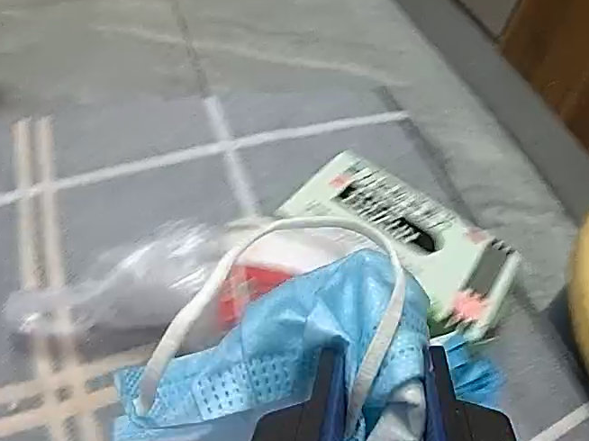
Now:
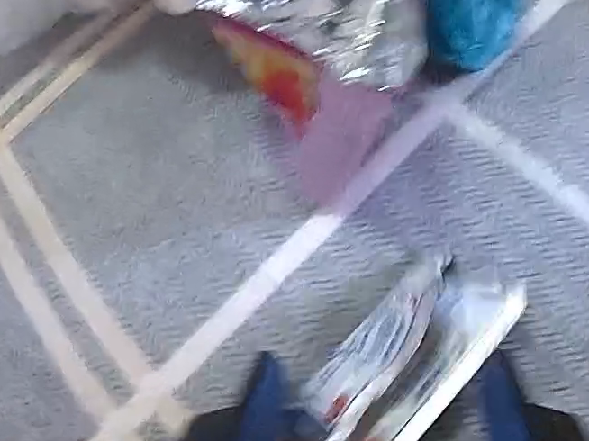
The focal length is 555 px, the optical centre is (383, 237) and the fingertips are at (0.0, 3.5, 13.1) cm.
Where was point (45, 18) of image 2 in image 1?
[150, 321]
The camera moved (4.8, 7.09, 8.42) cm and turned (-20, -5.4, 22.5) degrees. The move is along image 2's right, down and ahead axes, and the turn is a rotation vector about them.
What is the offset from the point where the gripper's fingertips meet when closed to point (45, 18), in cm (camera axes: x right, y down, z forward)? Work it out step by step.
Match in image 1: (150, 321)
Lens distortion: too large to triangulate
Depth ≈ 16.8 cm
Right of the camera ≈ -12.7 cm
Down from the camera ≈ -8.2 cm
From the fingertips = (right, down, depth) - fingertips = (-12.7, -8.2, 16.8) - (0.0, 3.5, 13.1) = (-12.7, -11.7, 3.7) cm
Between the fingers? no
